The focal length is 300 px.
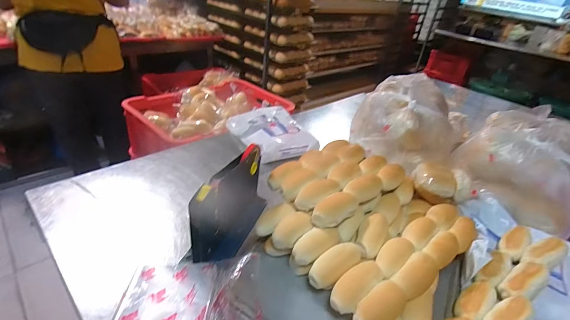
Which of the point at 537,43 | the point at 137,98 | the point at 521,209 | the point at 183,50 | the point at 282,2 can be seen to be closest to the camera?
the point at 521,209

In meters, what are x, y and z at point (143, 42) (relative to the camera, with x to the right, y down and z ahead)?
(-0.747, -0.621, 1.590)

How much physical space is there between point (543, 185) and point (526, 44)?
7.443ft

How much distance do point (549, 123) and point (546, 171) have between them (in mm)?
221

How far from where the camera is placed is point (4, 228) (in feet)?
4.329

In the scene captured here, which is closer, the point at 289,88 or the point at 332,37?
the point at 289,88

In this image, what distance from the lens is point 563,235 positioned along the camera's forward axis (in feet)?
1.935

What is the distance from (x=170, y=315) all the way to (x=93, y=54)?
1195 mm

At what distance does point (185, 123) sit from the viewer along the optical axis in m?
0.927

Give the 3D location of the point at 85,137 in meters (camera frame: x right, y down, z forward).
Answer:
(-0.969, -0.109, 1.456)

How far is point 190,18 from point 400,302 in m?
1.898

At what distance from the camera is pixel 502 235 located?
1.896 ft

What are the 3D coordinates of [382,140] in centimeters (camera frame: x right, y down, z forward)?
(23.8, -4.7, 73.4)

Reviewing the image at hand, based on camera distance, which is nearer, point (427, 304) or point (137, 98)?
point (427, 304)

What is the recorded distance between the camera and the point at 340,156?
0.650 meters

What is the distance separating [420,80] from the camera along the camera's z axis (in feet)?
2.892

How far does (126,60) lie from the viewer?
159.2cm

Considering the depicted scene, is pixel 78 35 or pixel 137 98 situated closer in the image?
pixel 137 98

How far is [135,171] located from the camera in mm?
690

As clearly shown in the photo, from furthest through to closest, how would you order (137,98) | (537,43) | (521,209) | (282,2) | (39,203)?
(537,43) → (282,2) → (137,98) → (521,209) → (39,203)

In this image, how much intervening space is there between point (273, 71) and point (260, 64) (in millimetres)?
177

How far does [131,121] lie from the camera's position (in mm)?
952

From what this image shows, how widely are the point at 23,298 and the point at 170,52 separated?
1.330 meters
